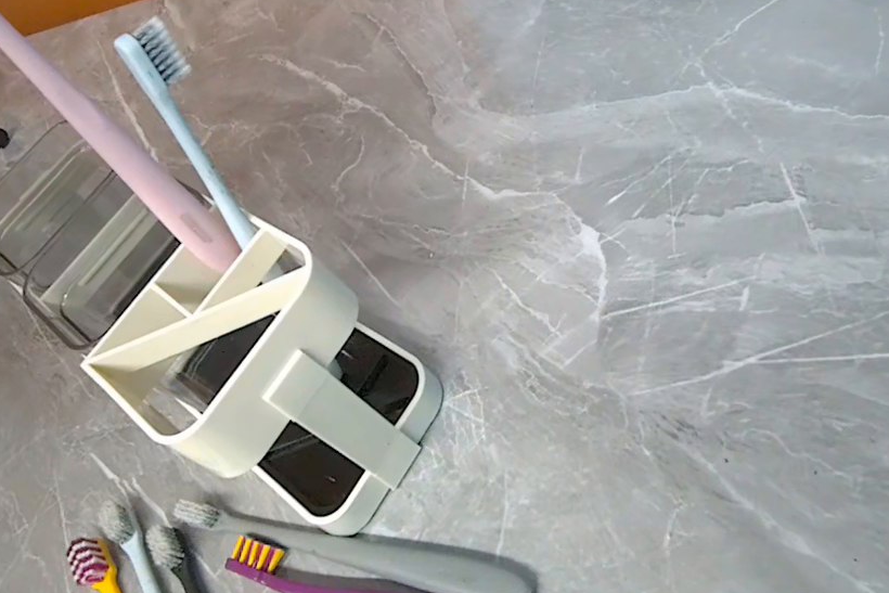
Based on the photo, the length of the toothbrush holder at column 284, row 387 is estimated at 13 centimeters.
